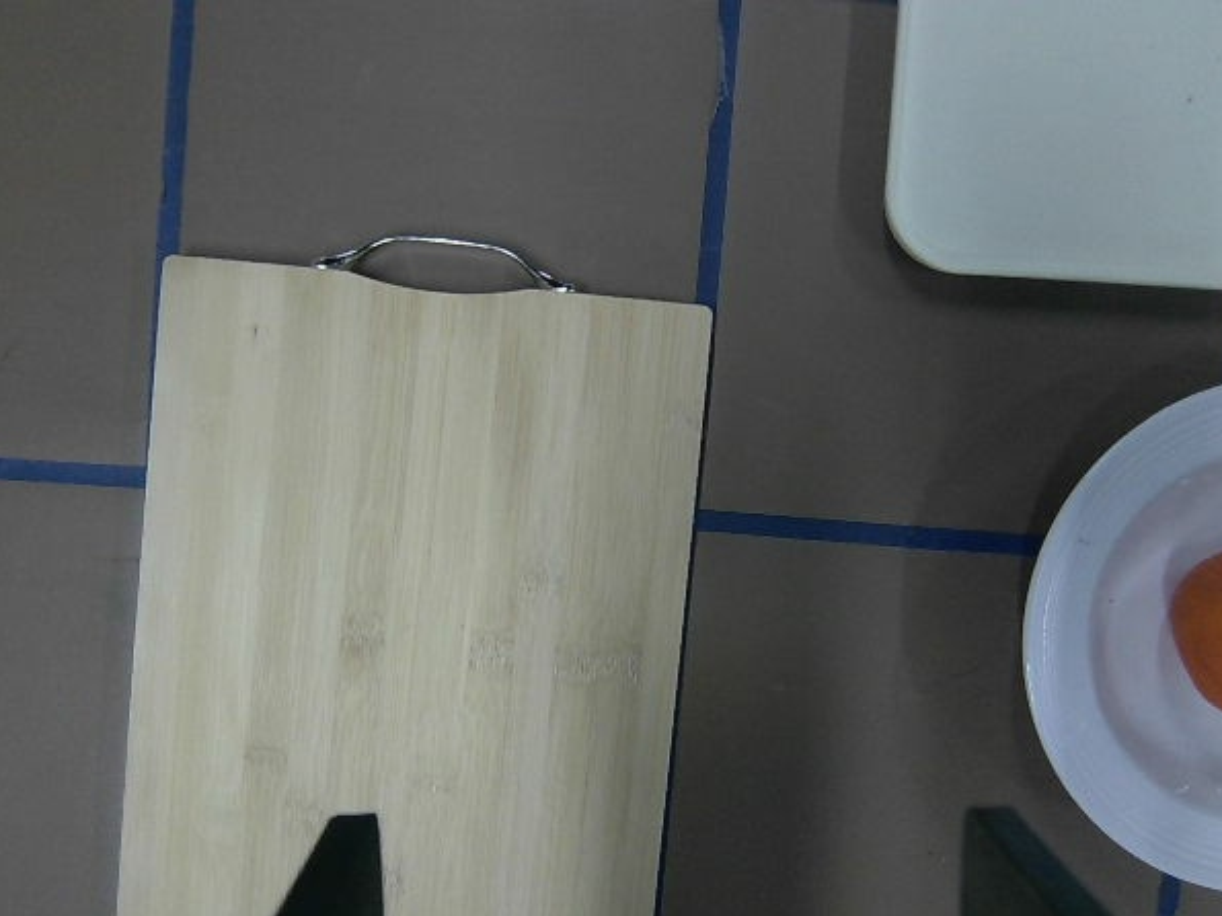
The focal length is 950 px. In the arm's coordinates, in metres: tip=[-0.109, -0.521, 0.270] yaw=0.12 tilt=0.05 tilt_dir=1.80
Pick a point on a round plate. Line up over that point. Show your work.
Round plate: at (1142, 750)
Where the gripper would land: (621, 595)
Offset right in the picture ≈ 0.228 m
Offset up in the picture ≈ -0.068 m
Picture right, in the arm's axes = (cos(yaw), sin(yaw)) = (cos(0.12), sin(0.12)) = (0.993, 0.120)
Picture up, in the arm's axes = (-sin(yaw), cos(yaw)) = (-0.120, 0.993)
Move = offset right · picture right + offset up · picture up = 0.228 · (0.993, 0.120) + (-0.068) · (-0.120, 0.993) = (0.235, -0.040) m
New position = tip + move = (-0.109, -0.521) + (0.235, -0.040) = (0.126, -0.561) m
Length of the move = √(0.235² + (-0.040)²) = 0.238 m
Lined up to begin with (within 0.02 m)? 0.238 ≥ 0.02, so no
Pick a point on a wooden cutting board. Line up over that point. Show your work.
Wooden cutting board: at (422, 493)
Where the gripper would land: (621, 595)
Offset right in the picture ≈ -0.087 m
Offset up in the picture ≈ 0.046 m
Picture right, in the arm's axes = (cos(yaw), sin(yaw)) = (cos(0.12), sin(0.12)) = (0.993, 0.120)
Picture up, in the arm's axes = (-sin(yaw), cos(yaw)) = (-0.120, 0.993)
Move = offset right · picture right + offset up · picture up = -0.087 · (0.993, 0.120) + 0.046 · (-0.120, 0.993) = (-0.092, 0.035) m
New position = tip + move = (-0.109, -0.521) + (-0.092, 0.035) = (-0.201, -0.486) m
Length of the move = √((-0.092)² + 0.035²) = 0.098 m
Lined up to begin with (within 0.02 m)? 0.098 ≥ 0.02, so no
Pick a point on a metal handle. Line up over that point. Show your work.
Metal handle: at (344, 261)
Where the gripper would land: (621, 595)
Offset right in the picture ≈ -0.120 m
Offset up in the picture ≈ 0.147 m
Picture right, in the arm's axes = (cos(yaw), sin(yaw)) = (cos(0.12), sin(0.12)) = (0.993, 0.120)
Picture up, in the arm's axes = (-sin(yaw), cos(yaw)) = (-0.120, 0.993)
Move = offset right · picture right + offset up · picture up = -0.120 · (0.993, 0.120) + 0.147 · (-0.120, 0.993) = (-0.137, 0.132) m
New position = tip + move = (-0.109, -0.521) + (-0.137, 0.132) = (-0.246, -0.389) m
Length of the move = √((-0.137)² + 0.132²) = 0.190 m
Lined up to begin with (within 0.02 m)? 0.190 ≥ 0.02, so no
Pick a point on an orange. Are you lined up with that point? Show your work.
Orange: at (1206, 600)
Where the gripper would land: (621, 595)
Offset right in the picture ≈ 0.248 m
Offset up in the picture ≈ -0.001 m
Picture right, in the arm's axes = (cos(yaw), sin(yaw)) = (cos(0.12), sin(0.12)) = (0.993, 0.120)
Picture up, in the arm's axes = (-sin(yaw), cos(yaw)) = (-0.120, 0.993)
Move = offset right · picture right + offset up · picture up = 0.248 · (0.993, 0.120) + (-0.001) · (-0.120, 0.993) = (0.246, 0.029) m
New position = tip + move = (-0.109, -0.521) + (0.246, 0.029) = (0.137, -0.492) m
Length of the move = √(0.246² + 0.029²) = 0.248 m
Lined up (within 0.02 m)? 0.248 ≥ 0.02, so no
